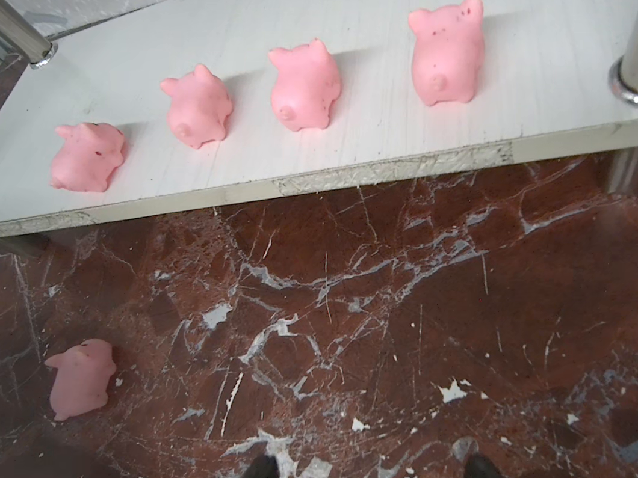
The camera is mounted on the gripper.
distance left right from fingers to the small pink pig @ [201, 102]?
A) left: 86 millimetres
B) right: 86 millimetres
A
Identify whether the end effector should move up or down in the wrist image to point at the small pink pig @ [201, 102].
A) up
B) down
A
Tell me the sideways distance I'd have to cover to line up with the pink toy @ [450, 39].
A) left: 39 millimetres
B) right: 39 millimetres
B
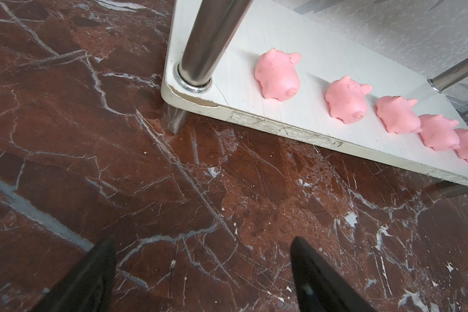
distance left right from fingers to the pale pink pig-shaped toy @ [274, 71]?
A) left: 58 millimetres
B) right: 58 millimetres
B
Identify whether the end effector should move up or down in the wrist image to point at the pale pink pig-shaped toy @ [274, 71].
A) down
B) up
B
Tell me the sideways distance I'd have to cover to line up with the pig @ [393, 108].
A) right: 209 millimetres
B) left: 209 millimetres
A
